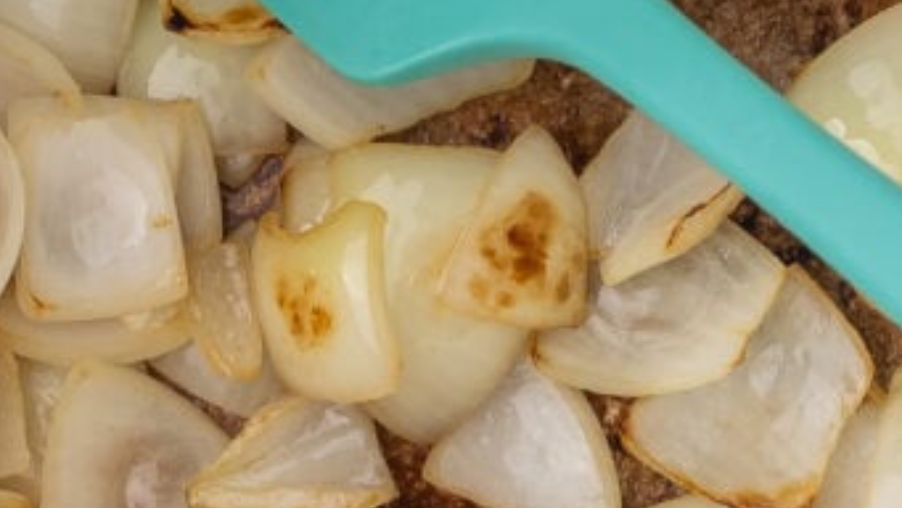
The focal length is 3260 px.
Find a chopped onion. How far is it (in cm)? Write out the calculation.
Position in the image: (416, 279)
Endpoints: (403, 144), (448, 429)
Apparent size = √((448 - 403)² + (429 - 144)²) = 289 px
Physical size ≈ 4.1 cm
Distance = focal length · physical size / apparent size = 3260 · 4.1 / 289 = 46.2 cm
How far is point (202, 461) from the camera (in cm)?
47.8
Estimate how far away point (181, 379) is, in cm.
48.2
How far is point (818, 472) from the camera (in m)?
0.472
